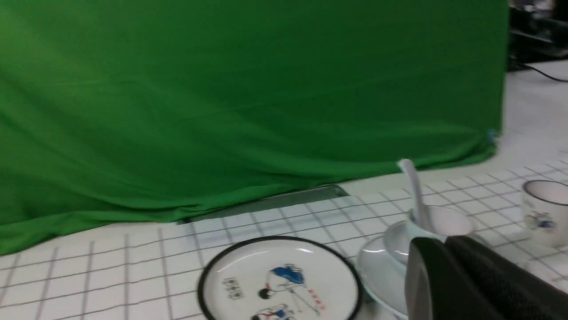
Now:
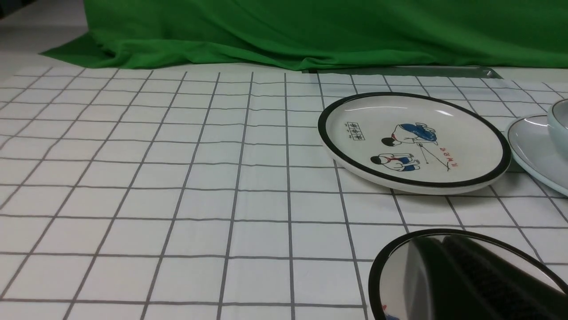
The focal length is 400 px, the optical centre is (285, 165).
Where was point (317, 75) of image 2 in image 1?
[191, 225]
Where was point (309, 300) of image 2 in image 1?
out of view
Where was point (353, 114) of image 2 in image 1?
[228, 270]
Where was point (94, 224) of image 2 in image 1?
out of view
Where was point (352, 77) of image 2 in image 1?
[224, 221]
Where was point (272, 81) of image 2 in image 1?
[148, 241]
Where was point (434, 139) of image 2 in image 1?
[302, 281]
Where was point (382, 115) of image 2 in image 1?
[255, 263]
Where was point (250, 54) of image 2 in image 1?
[122, 214]
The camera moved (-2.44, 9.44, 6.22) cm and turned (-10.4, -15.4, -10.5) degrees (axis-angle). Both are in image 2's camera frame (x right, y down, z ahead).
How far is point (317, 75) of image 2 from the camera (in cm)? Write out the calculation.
Match in image 1: (191, 225)
Lens distortion: small
Corrected for the turn = (191, 225) rotated by (10.4, 15.4, 10.5) degrees = (298, 144)
Shift in y = 144 − 75 = 69 px
Pixels from centre = 144 − 165 = -21 px
Depth = (focal length × move down − pixels from centre × move ahead) / shift = (400 × 9.44 − (-21) × 6.22) / 69 = (3776 − (-130.62)) / 69 = 3906.62 / 69 = 56.6 cm
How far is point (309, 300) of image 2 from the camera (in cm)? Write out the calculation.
Match in image 1: out of view, so can't triangulate
Depth by eye ≈ 26.5 cm
